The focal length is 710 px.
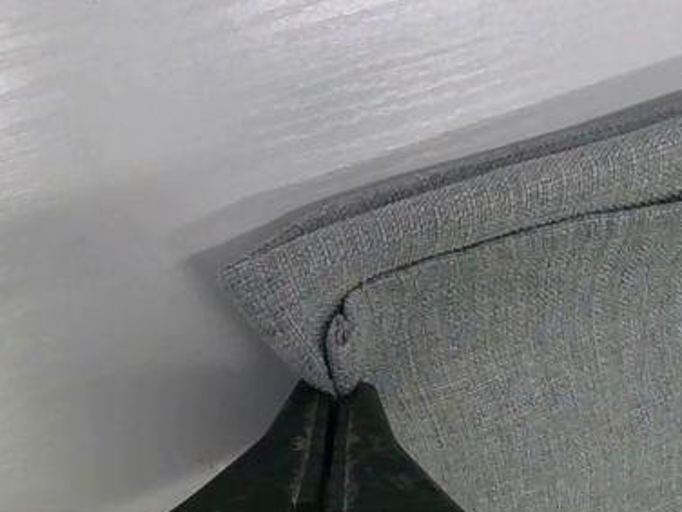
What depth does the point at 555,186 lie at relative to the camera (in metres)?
0.143

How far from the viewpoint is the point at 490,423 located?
0.520ft

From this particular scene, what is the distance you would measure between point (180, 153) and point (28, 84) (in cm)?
2.5

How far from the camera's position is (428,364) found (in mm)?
148

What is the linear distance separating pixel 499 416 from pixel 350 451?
7.0 cm

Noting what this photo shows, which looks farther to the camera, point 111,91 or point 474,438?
point 474,438

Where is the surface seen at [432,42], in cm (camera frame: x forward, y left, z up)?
(13.0, -1.6, 3.8)

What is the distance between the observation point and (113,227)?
0.123m

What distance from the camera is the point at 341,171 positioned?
0.132 meters

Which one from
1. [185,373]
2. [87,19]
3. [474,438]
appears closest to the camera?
[87,19]

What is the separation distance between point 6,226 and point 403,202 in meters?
0.069

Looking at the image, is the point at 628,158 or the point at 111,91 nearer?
the point at 111,91

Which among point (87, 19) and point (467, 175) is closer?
point (87, 19)

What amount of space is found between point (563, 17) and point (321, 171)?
0.178ft

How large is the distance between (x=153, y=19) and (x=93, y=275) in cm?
4.4

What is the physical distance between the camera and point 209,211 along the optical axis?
5.01 inches

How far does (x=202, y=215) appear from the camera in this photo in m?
0.127

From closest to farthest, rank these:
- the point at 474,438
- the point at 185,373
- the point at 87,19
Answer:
1. the point at 87,19
2. the point at 185,373
3. the point at 474,438

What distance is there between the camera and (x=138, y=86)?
11.8 cm

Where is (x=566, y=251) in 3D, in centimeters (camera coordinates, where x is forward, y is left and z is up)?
(14.7, -4.7, 0.1)

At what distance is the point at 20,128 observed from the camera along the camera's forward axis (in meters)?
0.114

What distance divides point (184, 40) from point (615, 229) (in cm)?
9.3

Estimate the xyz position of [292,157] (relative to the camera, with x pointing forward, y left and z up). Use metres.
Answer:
(0.129, 0.008, 0.017)
